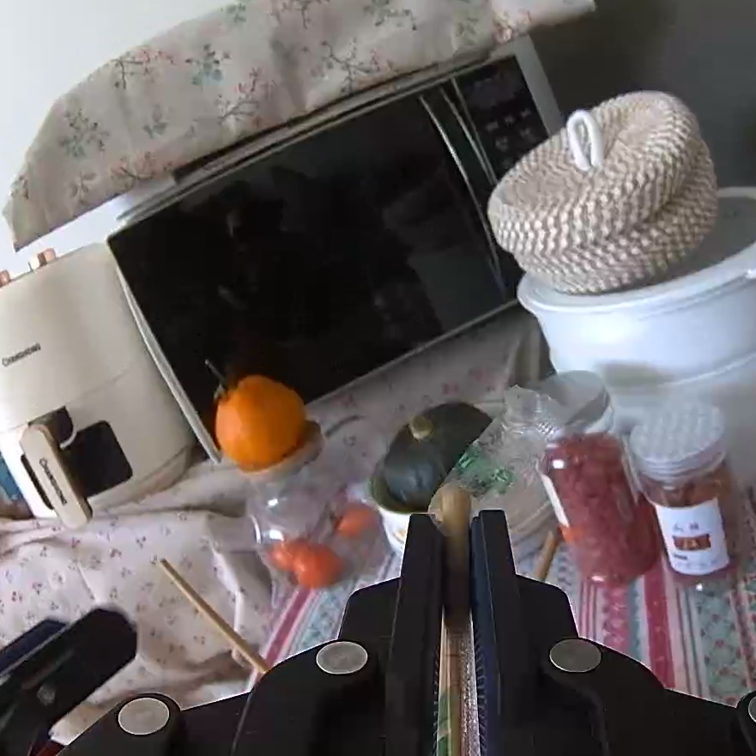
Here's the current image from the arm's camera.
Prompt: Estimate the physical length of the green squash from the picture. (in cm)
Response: 9.6

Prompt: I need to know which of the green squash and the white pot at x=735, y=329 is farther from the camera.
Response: green squash

